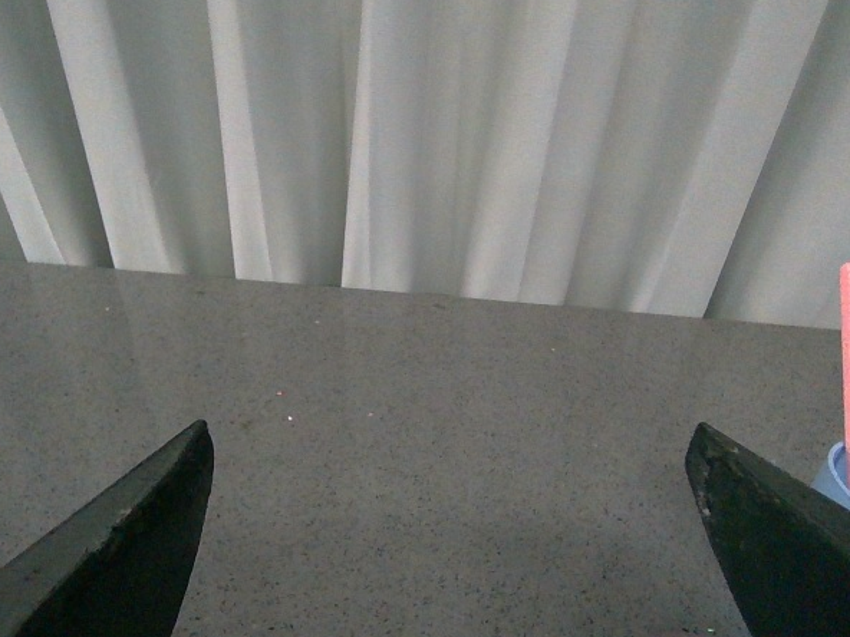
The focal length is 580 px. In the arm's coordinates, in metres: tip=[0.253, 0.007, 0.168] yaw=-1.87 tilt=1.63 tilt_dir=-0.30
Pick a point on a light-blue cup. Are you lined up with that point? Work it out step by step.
Light-blue cup: pixel (829, 482)
Going straight down, the gripper lands: below the image
Error right in the image: about 0.246 m
Error up in the image: about 0.164 m
Image right, in the arm's axes = (cos(yaw), sin(yaw)) = (cos(-1.87), sin(-1.87)) = (-0.295, -0.956)
Image up, in the arm's axes = (-sin(yaw), cos(yaw)) = (0.956, -0.295)
Move = error right * image right + error up * image up = 0.246 * (-0.295, -0.956) + 0.164 * (0.956, -0.295) = (0.084, -0.284) m
Goal = tip + move = (0.253, 0.007) + (0.084, -0.284) = (0.337, -0.277) m
Length of the move = sqrt(0.084^2 + (-0.284)^2) = 0.296 m
Lined up (within 0.02 m)? 0.296 >= 0.02, so no
